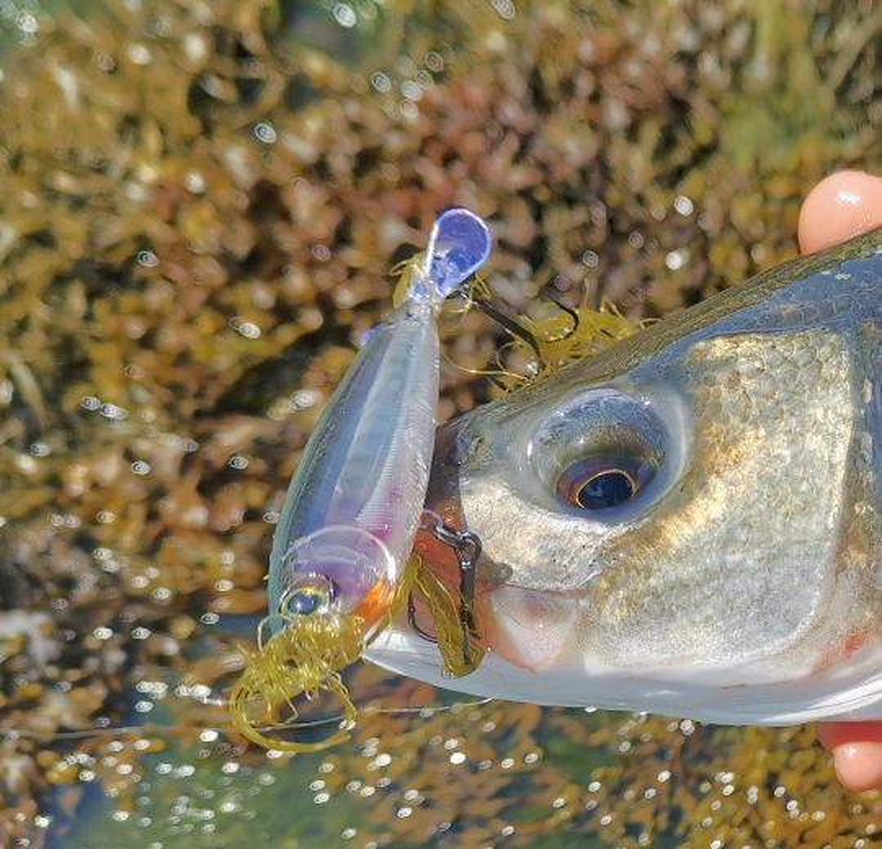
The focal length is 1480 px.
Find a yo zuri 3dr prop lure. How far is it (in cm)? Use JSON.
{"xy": [358, 503], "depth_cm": 25.7}
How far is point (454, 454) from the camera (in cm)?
27.8
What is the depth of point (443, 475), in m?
0.28
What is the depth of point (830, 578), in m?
0.27
